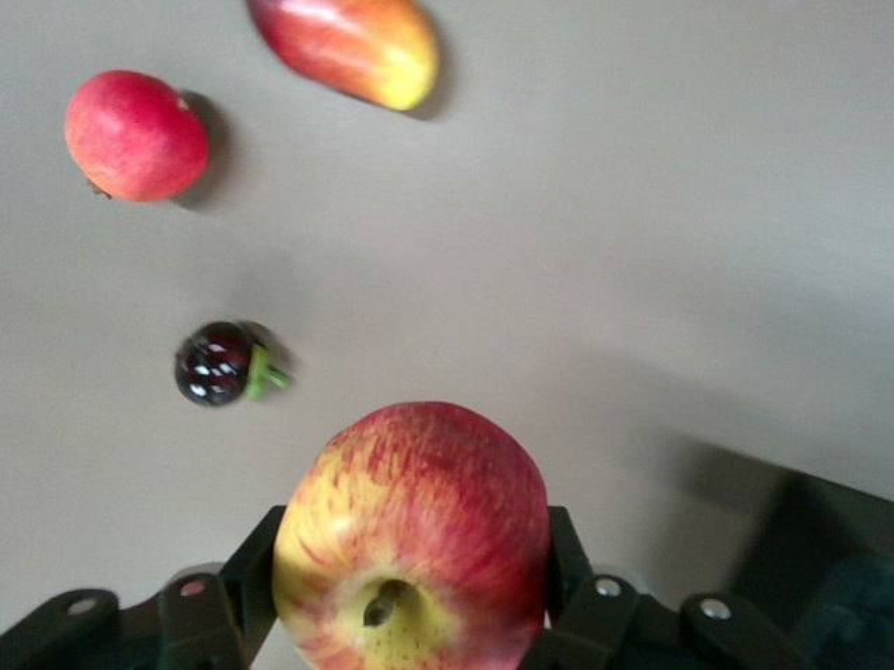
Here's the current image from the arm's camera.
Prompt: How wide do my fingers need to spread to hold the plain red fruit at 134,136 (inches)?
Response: roughly 3.0 in

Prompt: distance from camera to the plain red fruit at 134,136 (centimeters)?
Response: It's about 31.6 cm away.

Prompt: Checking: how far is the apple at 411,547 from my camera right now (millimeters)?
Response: Somewhere near 121 mm.

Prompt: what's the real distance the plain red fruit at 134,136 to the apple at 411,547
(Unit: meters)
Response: Approximately 0.312 m.

